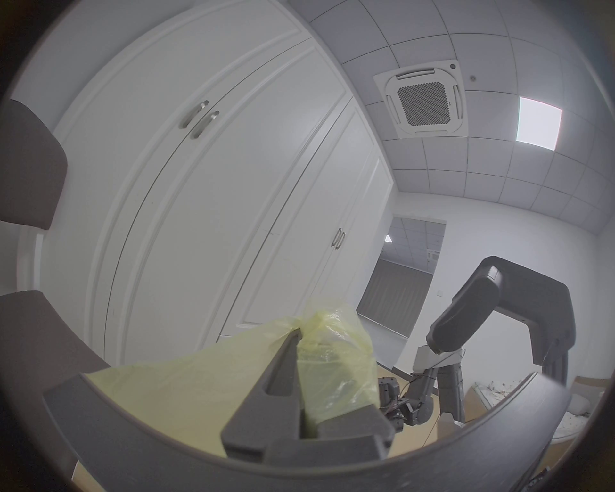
### Taking 140 cm as the threshold, is the spot at (x=409, y=167) beyond it from the camera?
yes

### Is the spot at (x=424, y=243) nearer to the point the photo was taken from than the spot at (x=165, y=313)?
no

### Could you estimate how far the spot at (x=259, y=285) is from the camera? Answer in centimeters. Answer in a sentence.
From the viewpoint of this photo, the spot at (x=259, y=285) is 62.6 cm away.

### Which is the more distant of the spot at (x=256, y=151) and the spot at (x=410, y=222)? Answer in a sentence.
Depth comparison of the spot at (x=256, y=151) and the spot at (x=410, y=222): the farther is the spot at (x=410, y=222).

### If I'm looking through this camera, how far away is the spot at (x=182, y=205)? Answer in centimeters. Answer in a sentence.
From the lens, the spot at (x=182, y=205) is about 38.7 cm away.

